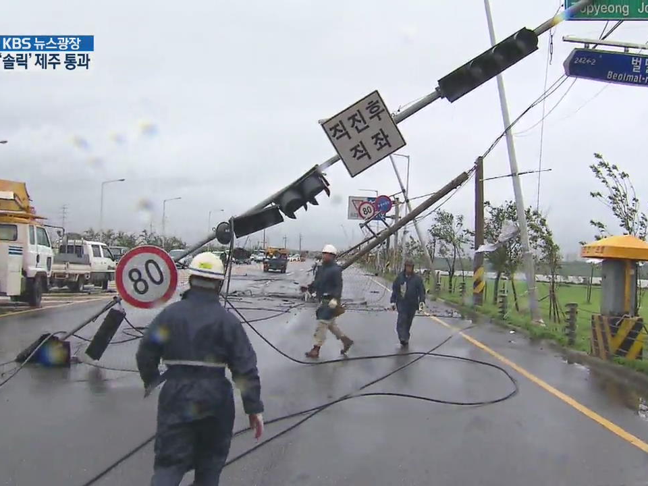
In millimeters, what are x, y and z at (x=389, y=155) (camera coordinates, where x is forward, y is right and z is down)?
(6761, 690, -924)

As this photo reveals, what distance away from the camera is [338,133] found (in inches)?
250

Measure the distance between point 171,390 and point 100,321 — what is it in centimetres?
1234

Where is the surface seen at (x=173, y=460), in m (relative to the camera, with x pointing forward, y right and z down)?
(3.67, -0.86, 1.24)

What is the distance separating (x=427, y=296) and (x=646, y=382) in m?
20.4

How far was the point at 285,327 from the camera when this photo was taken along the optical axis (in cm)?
1540

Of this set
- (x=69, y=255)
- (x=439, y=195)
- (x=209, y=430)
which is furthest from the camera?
(x=69, y=255)

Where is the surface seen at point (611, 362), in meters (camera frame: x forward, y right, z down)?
(10.61, 4.80, 1.99)

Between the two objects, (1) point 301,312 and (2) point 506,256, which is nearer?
(1) point 301,312

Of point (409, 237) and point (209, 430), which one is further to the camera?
point (409, 237)

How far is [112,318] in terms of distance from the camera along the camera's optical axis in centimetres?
871

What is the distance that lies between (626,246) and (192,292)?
9.10 m

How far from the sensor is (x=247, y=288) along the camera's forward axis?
2938 centimetres

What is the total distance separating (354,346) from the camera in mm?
12368

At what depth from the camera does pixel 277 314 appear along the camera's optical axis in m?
18.5

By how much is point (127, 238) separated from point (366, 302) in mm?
14897

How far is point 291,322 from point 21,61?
463 inches

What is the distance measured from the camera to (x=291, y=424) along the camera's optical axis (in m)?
6.60

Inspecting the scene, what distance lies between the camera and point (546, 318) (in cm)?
1963

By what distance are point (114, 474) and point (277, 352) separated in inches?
247

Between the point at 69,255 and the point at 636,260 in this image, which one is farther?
the point at 69,255

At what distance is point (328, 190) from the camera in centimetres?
659

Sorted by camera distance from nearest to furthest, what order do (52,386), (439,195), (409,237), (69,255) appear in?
(52,386) → (439,195) → (69,255) → (409,237)
